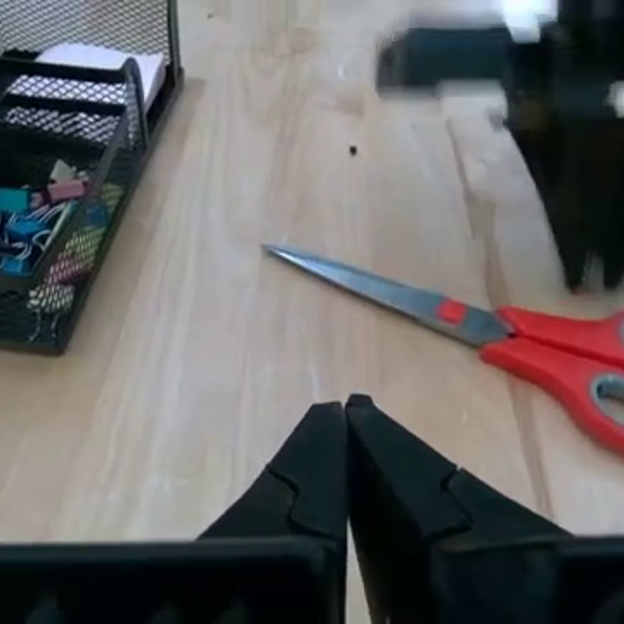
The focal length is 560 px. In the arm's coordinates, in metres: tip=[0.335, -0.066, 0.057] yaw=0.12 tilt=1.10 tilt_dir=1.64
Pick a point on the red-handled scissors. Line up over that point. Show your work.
Red-handled scissors: pixel (593, 354)
Where the gripper would land: (293, 550)
Offset right in the picture ≈ 0.110 m
Offset up in the picture ≈ 0.071 m
Picture right, in the arm's axes = (cos(yaw), sin(yaw)) = (cos(0.12), sin(0.12)) = (0.993, 0.120)
Picture up, in the arm's axes = (-sin(yaw), cos(yaw)) = (-0.120, 0.993)
Move = offset right × picture right + offset up × picture up = 0.110 × (0.993, 0.120) + 0.071 × (-0.120, 0.993) = (0.101, 0.084) m
Goal = tip + move = (0.335, -0.066) + (0.101, 0.084) = (0.436, 0.018) m
Distance to move = √(0.101² + 0.084²) = 0.131 m
Lined up before the move (within 0.02 m)? 0.131 ≥ 0.02, so no
